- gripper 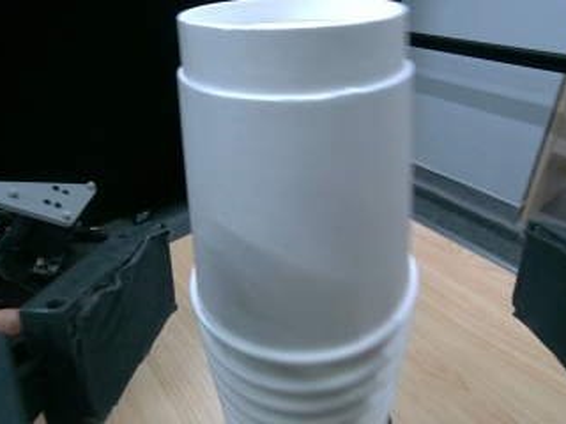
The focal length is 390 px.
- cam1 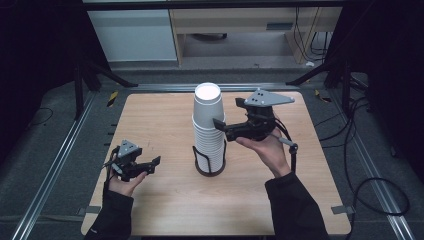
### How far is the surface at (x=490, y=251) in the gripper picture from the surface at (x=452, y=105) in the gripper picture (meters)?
0.62 metres

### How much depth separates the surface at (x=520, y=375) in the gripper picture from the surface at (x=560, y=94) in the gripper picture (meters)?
0.87 metres

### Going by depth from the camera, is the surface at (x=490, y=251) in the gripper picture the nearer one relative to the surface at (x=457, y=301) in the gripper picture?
no

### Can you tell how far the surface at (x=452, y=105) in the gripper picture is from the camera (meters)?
1.54 metres

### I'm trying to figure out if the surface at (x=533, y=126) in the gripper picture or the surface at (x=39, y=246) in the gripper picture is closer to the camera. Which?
the surface at (x=39, y=246) in the gripper picture

